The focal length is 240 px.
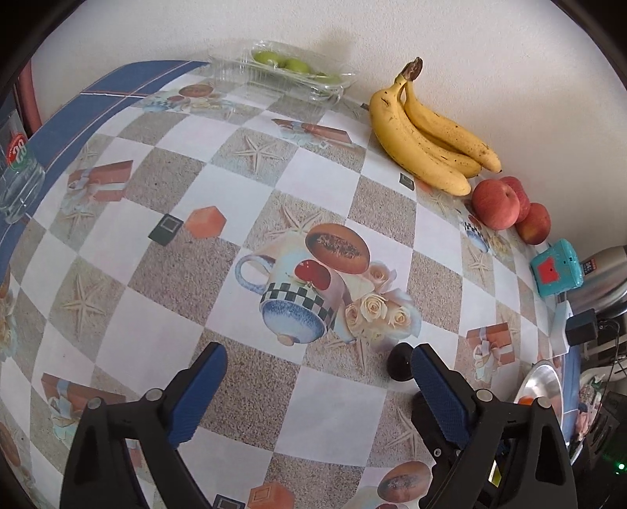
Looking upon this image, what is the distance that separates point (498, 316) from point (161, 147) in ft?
1.309

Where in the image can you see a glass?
(18, 172)

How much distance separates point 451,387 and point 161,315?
0.530ft

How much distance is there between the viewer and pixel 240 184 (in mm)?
182

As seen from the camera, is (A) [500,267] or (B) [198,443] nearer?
(B) [198,443]

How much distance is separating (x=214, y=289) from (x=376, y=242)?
133mm

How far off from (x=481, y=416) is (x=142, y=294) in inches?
7.47

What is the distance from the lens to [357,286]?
0.179m

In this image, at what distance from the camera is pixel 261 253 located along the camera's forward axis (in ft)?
0.548

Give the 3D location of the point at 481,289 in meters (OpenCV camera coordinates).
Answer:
(0.180, 0.015, 0.221)

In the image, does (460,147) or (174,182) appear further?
(460,147)

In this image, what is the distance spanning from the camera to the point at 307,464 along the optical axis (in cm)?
12.0

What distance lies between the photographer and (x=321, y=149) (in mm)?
224

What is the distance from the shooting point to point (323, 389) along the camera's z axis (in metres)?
0.144

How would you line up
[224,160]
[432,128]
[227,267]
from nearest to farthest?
[227,267] → [224,160] → [432,128]

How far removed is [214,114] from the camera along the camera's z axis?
0.206 m

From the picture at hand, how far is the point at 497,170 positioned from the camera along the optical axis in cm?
26.3

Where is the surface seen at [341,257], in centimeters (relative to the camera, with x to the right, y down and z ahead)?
(1.8, -1.4, 18.4)
